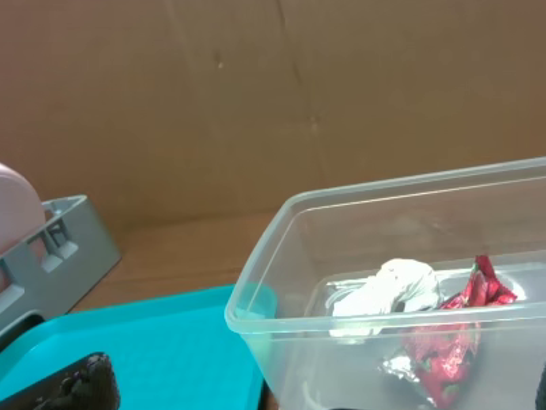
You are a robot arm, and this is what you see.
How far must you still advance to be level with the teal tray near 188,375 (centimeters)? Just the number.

22.1

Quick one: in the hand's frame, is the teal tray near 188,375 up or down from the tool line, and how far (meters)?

0.216 down

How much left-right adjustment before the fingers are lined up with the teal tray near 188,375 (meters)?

0.122 left

